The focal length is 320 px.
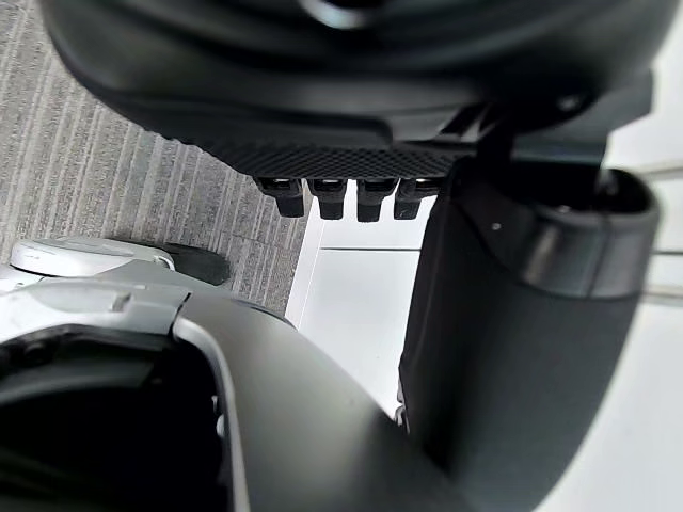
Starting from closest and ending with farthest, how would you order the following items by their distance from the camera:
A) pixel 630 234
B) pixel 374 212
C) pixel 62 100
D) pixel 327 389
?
1. pixel 630 234
2. pixel 327 389
3. pixel 374 212
4. pixel 62 100

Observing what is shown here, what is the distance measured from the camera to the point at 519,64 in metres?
0.042

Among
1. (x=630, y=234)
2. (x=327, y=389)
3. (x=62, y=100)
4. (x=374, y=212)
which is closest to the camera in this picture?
(x=630, y=234)

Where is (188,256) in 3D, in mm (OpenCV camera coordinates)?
(-301, -28, 566)

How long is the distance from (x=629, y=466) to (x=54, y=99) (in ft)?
2.443

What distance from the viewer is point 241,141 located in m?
0.062

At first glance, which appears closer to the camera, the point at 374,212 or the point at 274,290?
the point at 374,212

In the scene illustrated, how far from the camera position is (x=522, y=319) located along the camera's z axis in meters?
0.044

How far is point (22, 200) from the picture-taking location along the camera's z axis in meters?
0.455

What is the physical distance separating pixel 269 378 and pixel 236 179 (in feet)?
1.989

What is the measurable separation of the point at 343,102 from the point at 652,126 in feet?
0.697

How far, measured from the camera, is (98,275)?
0.126 meters

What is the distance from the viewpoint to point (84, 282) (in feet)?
0.263

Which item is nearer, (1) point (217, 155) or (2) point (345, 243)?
(1) point (217, 155)

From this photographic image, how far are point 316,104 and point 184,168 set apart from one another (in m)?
0.604

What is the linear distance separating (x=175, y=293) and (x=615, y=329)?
91 mm

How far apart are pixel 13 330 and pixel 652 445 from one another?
0.777 ft

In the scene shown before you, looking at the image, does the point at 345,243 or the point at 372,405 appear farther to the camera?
the point at 345,243

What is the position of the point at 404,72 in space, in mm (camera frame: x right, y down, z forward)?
(6, -28, 44)

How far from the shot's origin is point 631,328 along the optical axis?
4.5 cm

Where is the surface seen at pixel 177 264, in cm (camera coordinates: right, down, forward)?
(-31.6, -1.5, 55.8)

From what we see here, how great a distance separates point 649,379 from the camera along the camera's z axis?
152 mm

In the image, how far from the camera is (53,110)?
46.2 centimetres
